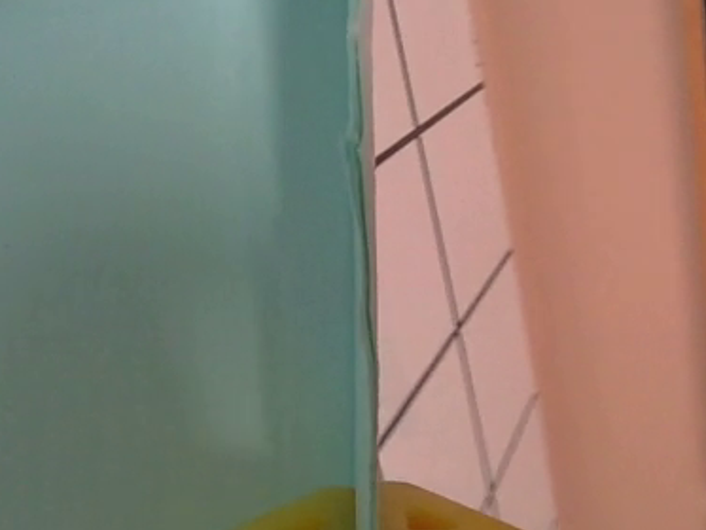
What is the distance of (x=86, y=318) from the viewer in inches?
6.67

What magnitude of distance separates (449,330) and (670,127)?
17.6 centimetres

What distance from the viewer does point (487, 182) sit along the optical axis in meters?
0.413

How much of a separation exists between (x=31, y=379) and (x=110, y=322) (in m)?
0.024

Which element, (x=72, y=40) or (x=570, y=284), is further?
(x=570, y=284)

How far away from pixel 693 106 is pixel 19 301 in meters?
0.367

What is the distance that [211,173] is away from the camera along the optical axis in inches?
8.10

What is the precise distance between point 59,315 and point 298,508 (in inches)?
3.97

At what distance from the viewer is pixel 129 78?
0.603 feet

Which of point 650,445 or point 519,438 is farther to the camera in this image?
point 650,445

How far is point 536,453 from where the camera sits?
479 mm

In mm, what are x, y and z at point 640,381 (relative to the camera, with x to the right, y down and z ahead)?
(185, 75, 482)

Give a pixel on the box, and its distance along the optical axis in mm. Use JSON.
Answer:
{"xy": [25, 262], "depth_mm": 157}

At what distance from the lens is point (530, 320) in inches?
18.79

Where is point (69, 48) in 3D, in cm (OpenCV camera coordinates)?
(-6.5, -4.9, 16.8)

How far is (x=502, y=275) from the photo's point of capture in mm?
431

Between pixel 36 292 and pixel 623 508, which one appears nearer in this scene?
pixel 36 292

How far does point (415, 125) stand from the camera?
33.2 centimetres
